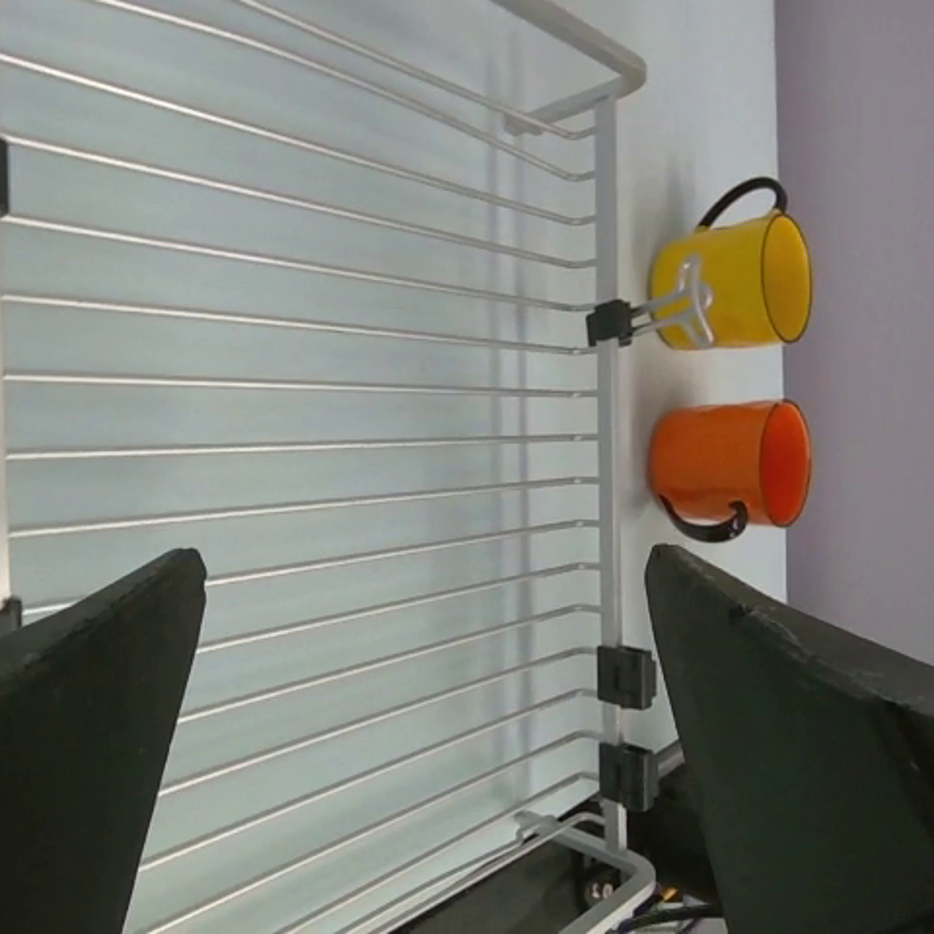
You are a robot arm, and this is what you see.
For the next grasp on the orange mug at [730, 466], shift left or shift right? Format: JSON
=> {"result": "right"}
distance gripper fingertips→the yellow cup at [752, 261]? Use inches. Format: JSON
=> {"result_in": 17.0}
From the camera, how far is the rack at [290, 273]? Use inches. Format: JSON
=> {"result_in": 13.5}
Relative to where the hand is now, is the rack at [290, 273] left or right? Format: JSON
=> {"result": "left"}
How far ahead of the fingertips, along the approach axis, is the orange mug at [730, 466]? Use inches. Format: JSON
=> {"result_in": 9.5}
